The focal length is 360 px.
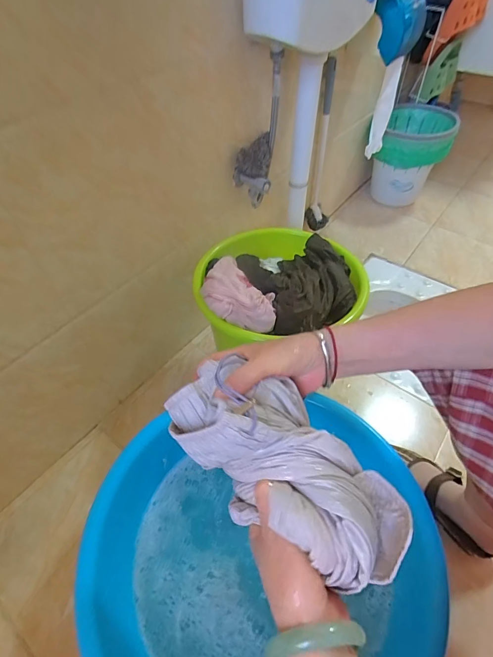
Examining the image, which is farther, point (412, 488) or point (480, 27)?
point (480, 27)

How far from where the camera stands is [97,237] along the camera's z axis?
586mm

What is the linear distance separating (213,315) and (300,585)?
1.359ft

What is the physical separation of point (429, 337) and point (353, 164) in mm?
1104

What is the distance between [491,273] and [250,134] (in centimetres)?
91.0

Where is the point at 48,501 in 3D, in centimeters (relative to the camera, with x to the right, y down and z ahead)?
(-38.1, 33.4, 69.7)

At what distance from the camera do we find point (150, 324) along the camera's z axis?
812 millimetres

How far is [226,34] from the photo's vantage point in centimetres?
59.1

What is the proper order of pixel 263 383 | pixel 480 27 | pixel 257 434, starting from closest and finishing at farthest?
pixel 257 434
pixel 263 383
pixel 480 27

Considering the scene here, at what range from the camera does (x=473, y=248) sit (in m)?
1.190

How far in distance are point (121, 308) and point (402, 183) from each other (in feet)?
3.458

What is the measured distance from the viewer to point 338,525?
0.257 meters

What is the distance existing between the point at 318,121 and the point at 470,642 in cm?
110.7

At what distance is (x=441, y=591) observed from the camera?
49.8 cm

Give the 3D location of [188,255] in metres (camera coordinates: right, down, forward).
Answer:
(-0.127, -0.159, 0.787)

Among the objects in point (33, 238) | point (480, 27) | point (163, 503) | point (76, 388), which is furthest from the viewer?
point (480, 27)

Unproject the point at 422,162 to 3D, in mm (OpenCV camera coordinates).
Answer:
(572, -538, 1172)

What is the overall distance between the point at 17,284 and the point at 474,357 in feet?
1.894

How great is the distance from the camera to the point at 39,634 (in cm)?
57.9

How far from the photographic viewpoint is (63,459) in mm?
748

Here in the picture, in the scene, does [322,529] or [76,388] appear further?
[76,388]

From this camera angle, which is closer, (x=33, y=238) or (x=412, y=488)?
(x=33, y=238)

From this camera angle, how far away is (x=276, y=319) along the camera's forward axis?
58.9 centimetres
